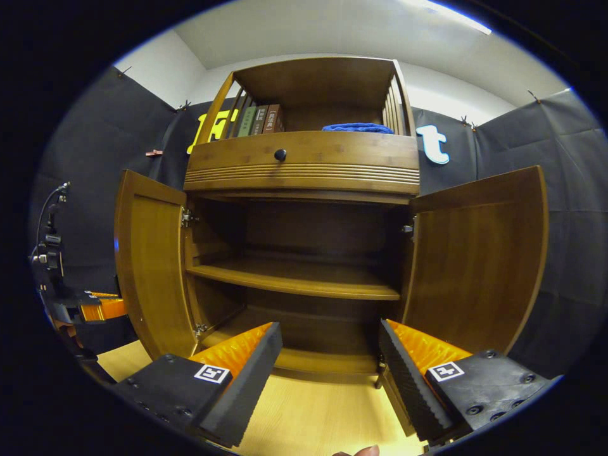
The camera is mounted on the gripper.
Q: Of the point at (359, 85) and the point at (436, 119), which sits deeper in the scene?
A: The point at (436, 119)
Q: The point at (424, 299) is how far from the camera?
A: About 27.8cm
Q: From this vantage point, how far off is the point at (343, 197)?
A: About 39.5cm
